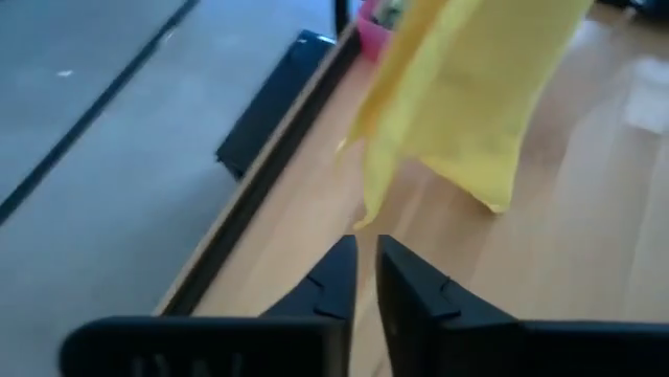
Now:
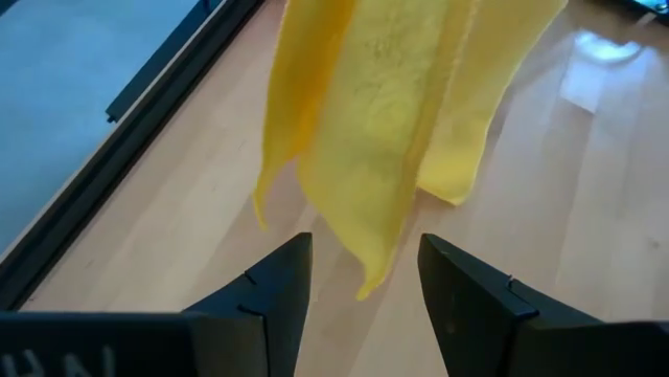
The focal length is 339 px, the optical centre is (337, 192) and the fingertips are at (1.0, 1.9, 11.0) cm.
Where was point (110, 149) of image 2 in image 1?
[246, 195]
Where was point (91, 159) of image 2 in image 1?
[234, 205]
